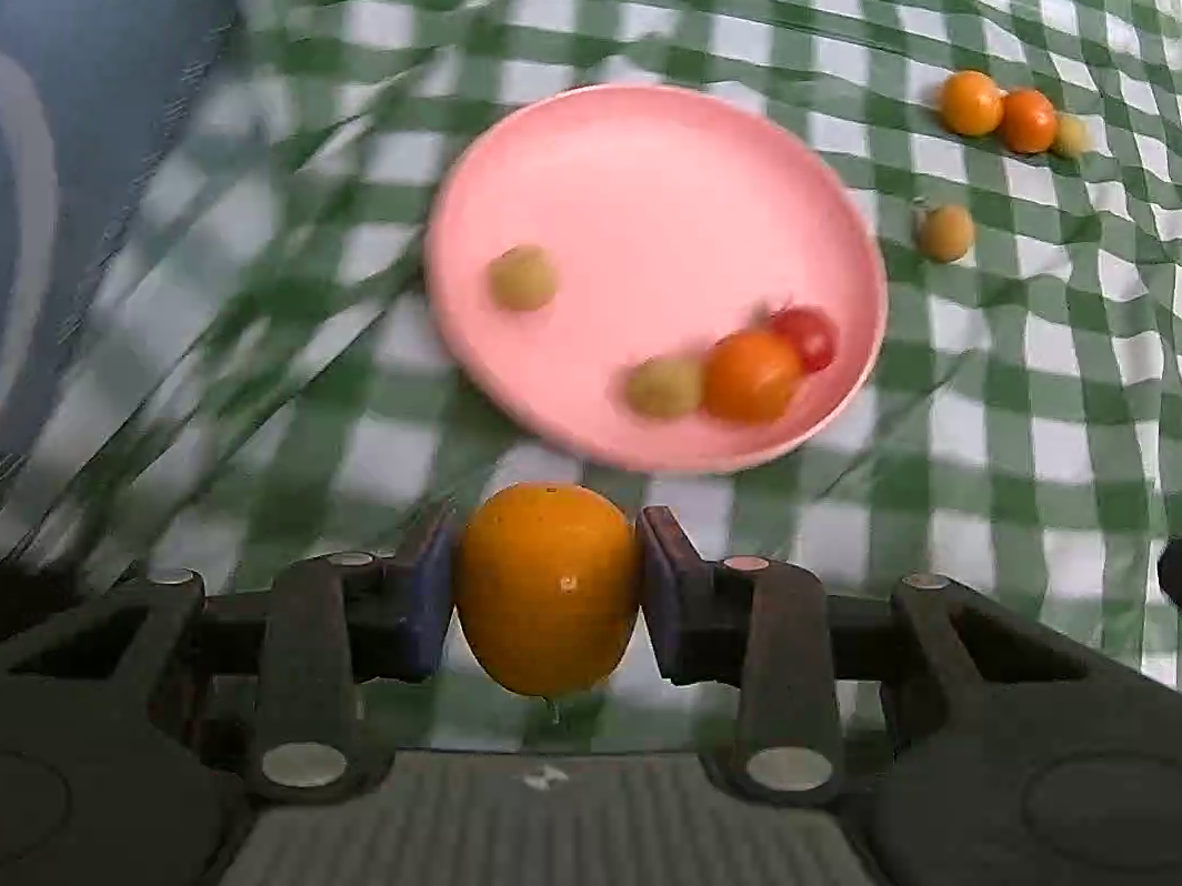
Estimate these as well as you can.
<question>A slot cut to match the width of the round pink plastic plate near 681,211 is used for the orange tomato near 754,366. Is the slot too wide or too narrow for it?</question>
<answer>too wide</answer>
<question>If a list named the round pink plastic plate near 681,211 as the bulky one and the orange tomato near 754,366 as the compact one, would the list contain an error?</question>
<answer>no</answer>
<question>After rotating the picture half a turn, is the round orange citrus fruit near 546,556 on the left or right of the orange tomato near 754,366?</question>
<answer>right</answer>
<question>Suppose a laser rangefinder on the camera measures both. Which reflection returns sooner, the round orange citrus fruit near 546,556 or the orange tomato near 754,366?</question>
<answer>the round orange citrus fruit</answer>
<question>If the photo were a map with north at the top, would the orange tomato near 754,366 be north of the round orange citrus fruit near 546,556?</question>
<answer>yes</answer>
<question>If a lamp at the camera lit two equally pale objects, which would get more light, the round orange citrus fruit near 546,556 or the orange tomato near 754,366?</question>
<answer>the round orange citrus fruit</answer>
